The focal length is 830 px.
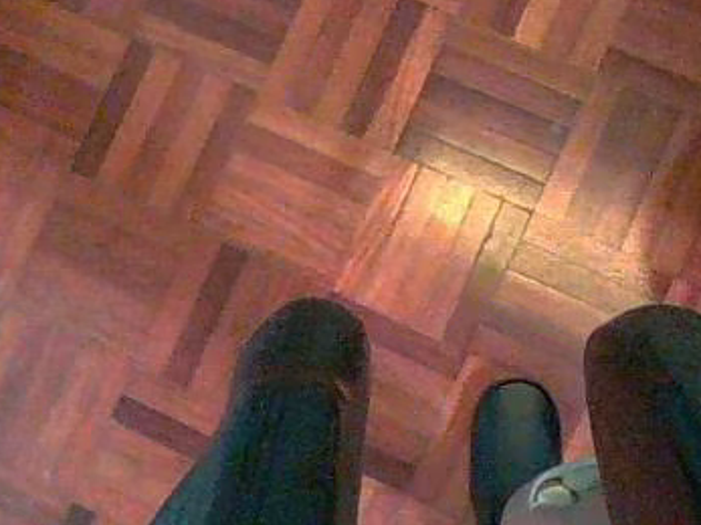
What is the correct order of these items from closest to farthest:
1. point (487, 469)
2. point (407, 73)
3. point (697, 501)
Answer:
point (697, 501)
point (487, 469)
point (407, 73)

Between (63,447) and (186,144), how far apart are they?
0.266 m

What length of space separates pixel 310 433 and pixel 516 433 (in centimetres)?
56.8

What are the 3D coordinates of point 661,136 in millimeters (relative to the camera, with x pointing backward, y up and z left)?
(-631, 99, -243)

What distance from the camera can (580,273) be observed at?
634mm

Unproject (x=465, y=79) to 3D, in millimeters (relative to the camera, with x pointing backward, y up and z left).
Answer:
(-659, 146, -92)

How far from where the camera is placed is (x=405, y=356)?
2.136 ft

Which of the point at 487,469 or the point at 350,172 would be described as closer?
the point at 487,469

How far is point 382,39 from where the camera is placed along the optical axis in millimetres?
672

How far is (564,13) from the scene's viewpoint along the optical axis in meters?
0.649

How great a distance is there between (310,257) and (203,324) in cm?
10.2

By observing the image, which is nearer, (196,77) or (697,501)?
(697,501)

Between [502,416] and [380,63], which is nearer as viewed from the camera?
[502,416]

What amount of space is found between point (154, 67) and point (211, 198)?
12.0 cm

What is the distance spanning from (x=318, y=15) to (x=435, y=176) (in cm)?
16.4

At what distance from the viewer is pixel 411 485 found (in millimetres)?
642

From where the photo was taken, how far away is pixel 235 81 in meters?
0.689

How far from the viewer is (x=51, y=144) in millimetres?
707

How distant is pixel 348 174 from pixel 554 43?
0.636 feet

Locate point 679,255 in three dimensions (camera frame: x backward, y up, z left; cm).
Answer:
(-62.2, 0.6, -25.6)

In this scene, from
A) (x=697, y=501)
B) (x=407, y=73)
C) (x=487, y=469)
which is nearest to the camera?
(x=697, y=501)

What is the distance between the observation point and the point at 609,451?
9.8cm

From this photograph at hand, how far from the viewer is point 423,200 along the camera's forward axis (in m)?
0.658
